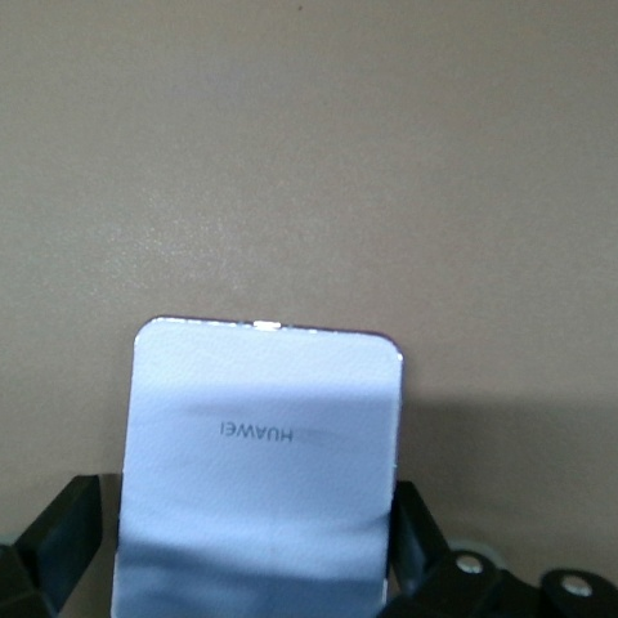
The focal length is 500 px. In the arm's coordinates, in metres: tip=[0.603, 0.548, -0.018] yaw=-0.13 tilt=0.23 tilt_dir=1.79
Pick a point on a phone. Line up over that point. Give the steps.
Phone: pixel (262, 428)
Where the gripper would land: (248, 492)
Error right in the picture ≈ 0.009 m
Error up in the picture ≈ 0.025 m
Picture right, in the arm's axes = (cos(yaw), sin(yaw)) = (cos(-0.13), sin(-0.13)) = (0.992, -0.130)
Picture up, in the arm's axes = (-sin(yaw), cos(yaw)) = (0.130, 0.992)
Move = error right · picture right + error up · picture up = 0.009 · (0.992, -0.130) + 0.025 · (0.130, 0.992) = (0.012, 0.024) m
Goal = tip + move = (0.603, 0.548) + (0.012, 0.024) = (0.615, 0.572) m
Length of the move = √(0.012² + 0.024²) = 0.027 m
Lined up before the move (within 0.02 m)? 0.027 ≥ 0.02, so no
